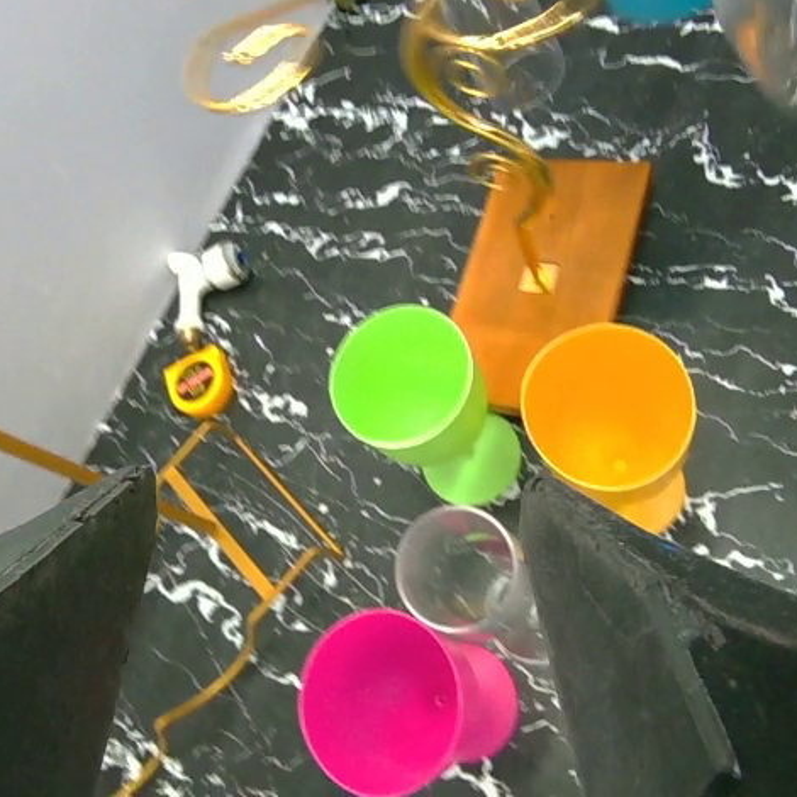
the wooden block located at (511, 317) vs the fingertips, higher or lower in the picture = Higher.
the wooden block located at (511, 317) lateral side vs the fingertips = Right.
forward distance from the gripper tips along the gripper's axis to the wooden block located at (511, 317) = 0.32 m.
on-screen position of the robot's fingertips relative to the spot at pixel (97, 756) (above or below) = Above.
